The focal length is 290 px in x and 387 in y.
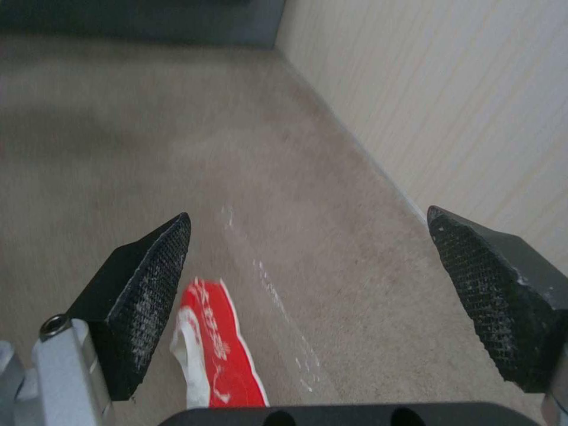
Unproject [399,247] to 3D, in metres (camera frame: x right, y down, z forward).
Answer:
(0.205, 0.042, 0.508)

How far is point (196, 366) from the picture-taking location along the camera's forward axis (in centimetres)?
24.0

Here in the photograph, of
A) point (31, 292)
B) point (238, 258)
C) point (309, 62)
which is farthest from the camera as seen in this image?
point (309, 62)

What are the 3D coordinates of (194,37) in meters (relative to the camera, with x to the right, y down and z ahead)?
(-0.196, -0.295, 0.634)

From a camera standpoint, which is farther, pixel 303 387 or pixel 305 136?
pixel 305 136

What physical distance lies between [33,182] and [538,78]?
69.6 cm

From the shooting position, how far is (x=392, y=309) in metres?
0.42

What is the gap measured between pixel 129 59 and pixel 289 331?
1.438ft

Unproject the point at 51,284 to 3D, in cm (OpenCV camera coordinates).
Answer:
(-21.2, 4.8, 26.2)

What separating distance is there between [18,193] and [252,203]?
26.0 cm

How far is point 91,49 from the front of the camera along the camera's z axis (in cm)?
47.2

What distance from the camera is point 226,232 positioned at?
37.5 centimetres

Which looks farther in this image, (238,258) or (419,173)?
(419,173)

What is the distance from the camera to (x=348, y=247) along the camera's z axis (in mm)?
454

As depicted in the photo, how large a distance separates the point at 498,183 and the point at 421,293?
0.24 metres

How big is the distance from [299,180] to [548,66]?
40.2 centimetres

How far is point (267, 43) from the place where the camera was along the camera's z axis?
77.3 cm

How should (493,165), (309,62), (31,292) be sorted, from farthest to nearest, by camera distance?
(309,62) > (493,165) > (31,292)

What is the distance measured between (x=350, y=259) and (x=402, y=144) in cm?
34.1

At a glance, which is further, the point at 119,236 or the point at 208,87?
the point at 208,87

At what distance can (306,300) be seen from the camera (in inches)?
14.43

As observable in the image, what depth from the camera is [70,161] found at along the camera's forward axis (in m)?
0.34

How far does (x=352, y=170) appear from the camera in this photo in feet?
1.93
